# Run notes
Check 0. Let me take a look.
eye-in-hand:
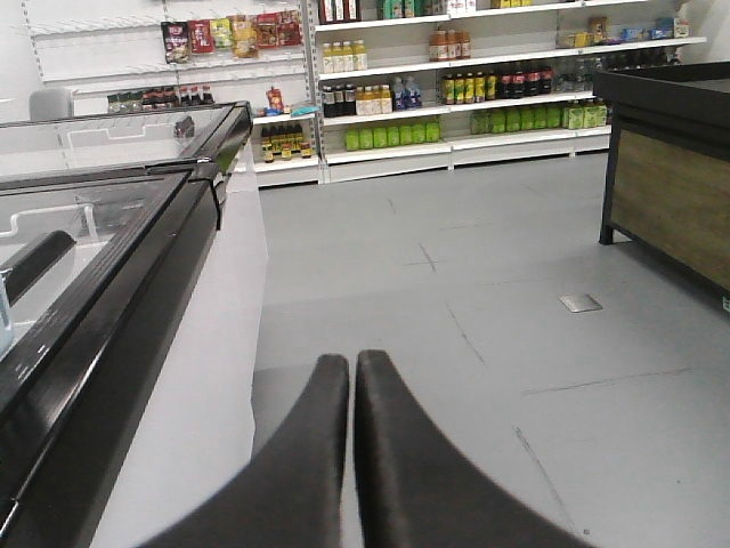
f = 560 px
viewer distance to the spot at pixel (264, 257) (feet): 6
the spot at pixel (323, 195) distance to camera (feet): 12
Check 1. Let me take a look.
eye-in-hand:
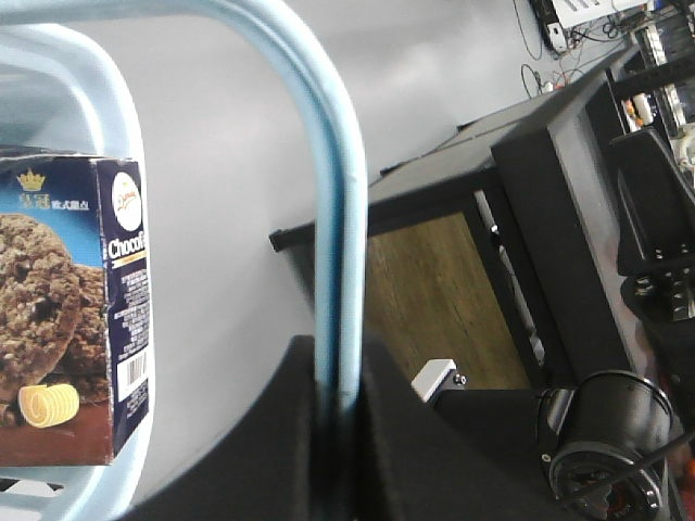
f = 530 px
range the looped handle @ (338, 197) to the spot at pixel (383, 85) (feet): 7
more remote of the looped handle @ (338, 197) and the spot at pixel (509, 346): spot at pixel (509, 346)
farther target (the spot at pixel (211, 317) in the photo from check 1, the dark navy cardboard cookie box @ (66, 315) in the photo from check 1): spot at pixel (211, 317) in the photo from check 1
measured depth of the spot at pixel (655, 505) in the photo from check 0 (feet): 4
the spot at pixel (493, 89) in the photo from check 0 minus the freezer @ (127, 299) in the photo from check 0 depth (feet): 12
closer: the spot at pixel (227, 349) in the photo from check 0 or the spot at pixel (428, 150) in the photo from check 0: spot at pixel (227, 349) in the photo from check 0
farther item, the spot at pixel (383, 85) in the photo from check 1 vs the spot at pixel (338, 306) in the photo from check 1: spot at pixel (383, 85) in the photo from check 1
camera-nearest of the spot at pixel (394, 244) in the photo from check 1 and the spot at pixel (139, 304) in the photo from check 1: spot at pixel (139, 304) in the photo from check 1
